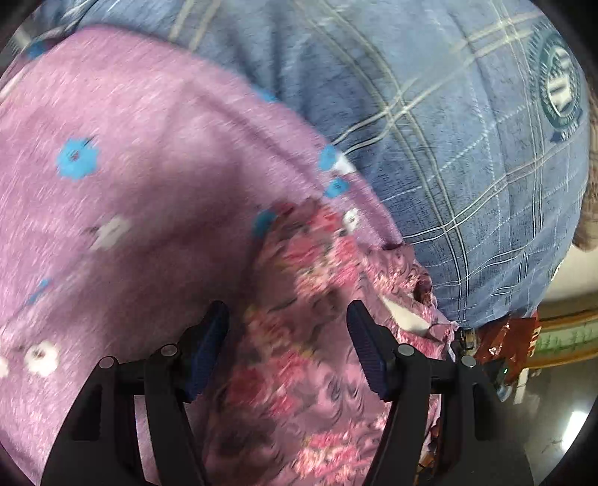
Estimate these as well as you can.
Estimate the distance between the camera and the surface at (360, 319). Give it in centimeters. Just the number.
=> 9.6
am i right that the surface at (153, 343) is further from camera than the surface at (158, 367)
Reply YES or NO.
=> YES.
Straight-line distance, the surface at (171, 359) to the surface at (153, 343)? Give it in centimeters. Just the number.
=> 2.6
The surface at (167, 340): more than 20 centimetres from the lens or not? Reply YES or NO.
=> NO.
how much behind the surface at (171, 359) is the surface at (461, 334)
Give it in centimeters. Just the number.
=> 46.9
Please tell me the depth of the surface at (381, 346) as seen from the camera. Give it in centimeters. Just the number.
=> 7.8
dist the surface at (167, 340) to the surface at (158, 367)? Give it in centimeters. Just the number.
=> 2.9
